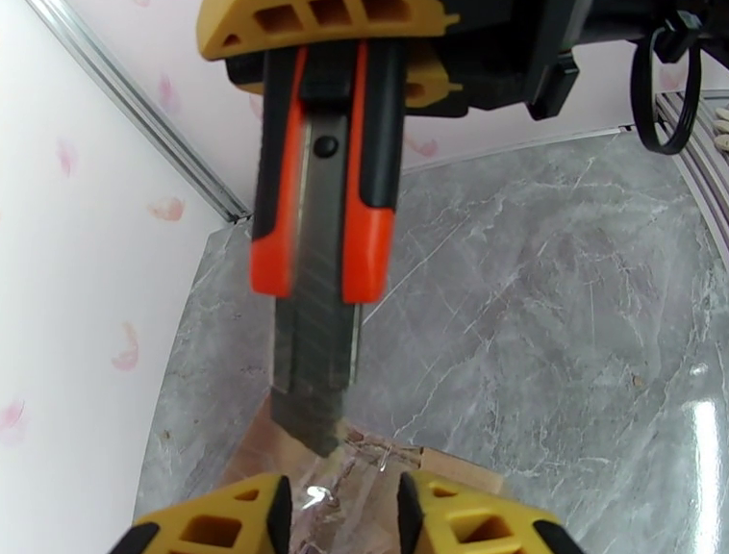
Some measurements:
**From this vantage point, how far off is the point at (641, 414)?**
24.6cm.

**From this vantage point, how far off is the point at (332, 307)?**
8.7cm.

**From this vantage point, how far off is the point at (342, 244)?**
8.6cm.

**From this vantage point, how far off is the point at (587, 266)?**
33.8cm.

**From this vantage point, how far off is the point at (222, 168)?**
62.9cm.

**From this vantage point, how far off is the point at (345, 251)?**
8.4cm.

